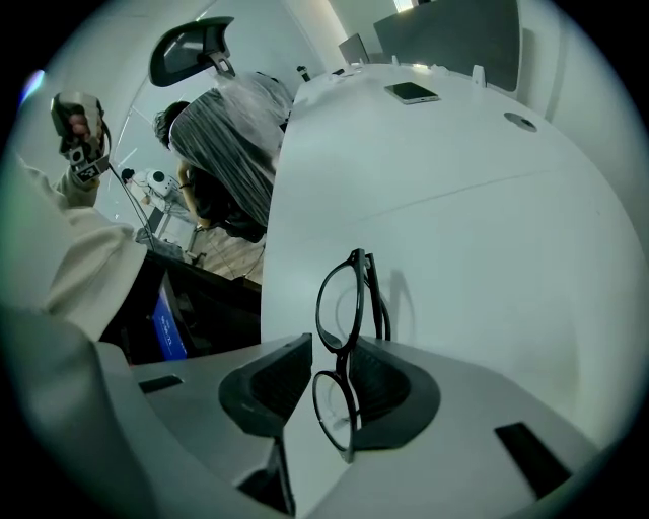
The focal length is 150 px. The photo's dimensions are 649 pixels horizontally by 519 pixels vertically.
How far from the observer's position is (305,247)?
173mm

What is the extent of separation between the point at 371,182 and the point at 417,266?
4.44 inches

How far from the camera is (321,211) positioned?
18.4cm

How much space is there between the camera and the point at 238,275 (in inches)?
57.56

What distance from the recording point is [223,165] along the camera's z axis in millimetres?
413

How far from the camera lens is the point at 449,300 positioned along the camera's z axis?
9.7cm

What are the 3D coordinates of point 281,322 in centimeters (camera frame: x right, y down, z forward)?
(-4.8, 6.7, 15.0)

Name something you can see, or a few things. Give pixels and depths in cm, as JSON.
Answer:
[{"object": "white bench", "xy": [456, 204], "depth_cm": 11.6}]

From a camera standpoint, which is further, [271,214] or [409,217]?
[271,214]

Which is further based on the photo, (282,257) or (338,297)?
(282,257)

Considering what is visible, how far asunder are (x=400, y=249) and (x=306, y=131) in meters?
0.384

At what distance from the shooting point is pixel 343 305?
0.432 feet

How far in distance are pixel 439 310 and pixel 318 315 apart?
10.2 centimetres

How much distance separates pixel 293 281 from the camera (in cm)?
16.3

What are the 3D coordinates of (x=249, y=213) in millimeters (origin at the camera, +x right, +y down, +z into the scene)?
(-341, -207, 619)

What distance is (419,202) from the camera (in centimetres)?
13.4

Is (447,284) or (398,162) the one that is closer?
(447,284)

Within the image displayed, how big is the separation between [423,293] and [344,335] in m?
0.075
